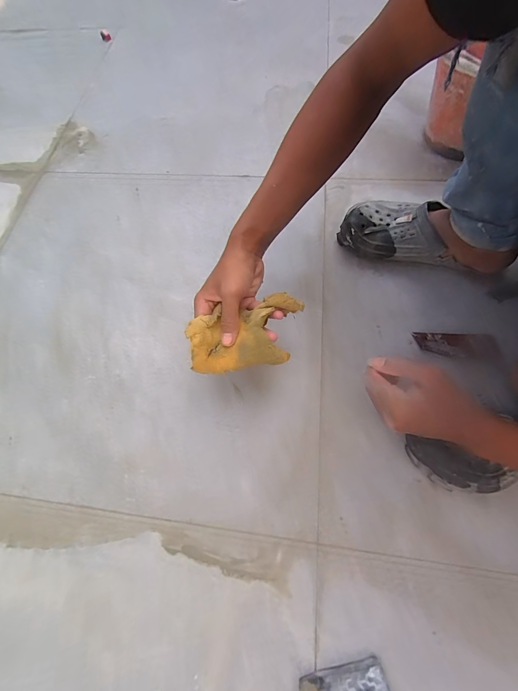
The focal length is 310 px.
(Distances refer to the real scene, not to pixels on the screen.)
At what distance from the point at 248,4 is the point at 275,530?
1353mm

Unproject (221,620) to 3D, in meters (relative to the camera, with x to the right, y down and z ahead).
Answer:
(-0.043, 0.299, 0.350)

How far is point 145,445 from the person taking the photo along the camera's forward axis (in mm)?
418

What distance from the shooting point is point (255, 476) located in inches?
15.86

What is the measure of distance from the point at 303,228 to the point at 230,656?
58.8 cm

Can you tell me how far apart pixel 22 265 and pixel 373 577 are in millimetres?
695

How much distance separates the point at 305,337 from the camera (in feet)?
1.544

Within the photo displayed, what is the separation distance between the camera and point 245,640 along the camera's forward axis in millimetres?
346

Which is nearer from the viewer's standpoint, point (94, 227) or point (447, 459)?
point (447, 459)

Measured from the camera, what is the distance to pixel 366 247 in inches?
19.41

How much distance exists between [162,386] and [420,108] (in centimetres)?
78.1

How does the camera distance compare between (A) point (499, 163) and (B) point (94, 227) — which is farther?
(B) point (94, 227)

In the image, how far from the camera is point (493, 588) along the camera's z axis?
36.0 cm

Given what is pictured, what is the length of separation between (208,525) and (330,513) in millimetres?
149

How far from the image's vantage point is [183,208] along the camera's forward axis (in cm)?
57.2

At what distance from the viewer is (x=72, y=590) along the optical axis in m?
0.362

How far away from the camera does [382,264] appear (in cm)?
50.8

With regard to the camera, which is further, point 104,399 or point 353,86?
point 104,399

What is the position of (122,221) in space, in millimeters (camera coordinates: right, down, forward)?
(-259, -235, 560)

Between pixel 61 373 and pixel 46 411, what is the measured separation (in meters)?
0.058

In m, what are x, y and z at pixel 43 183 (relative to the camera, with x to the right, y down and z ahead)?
(-0.443, -0.335, 0.596)

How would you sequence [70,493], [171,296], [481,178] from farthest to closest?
1. [171,296]
2. [70,493]
3. [481,178]

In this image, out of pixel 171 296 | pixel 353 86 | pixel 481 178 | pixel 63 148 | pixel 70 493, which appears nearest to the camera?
pixel 353 86
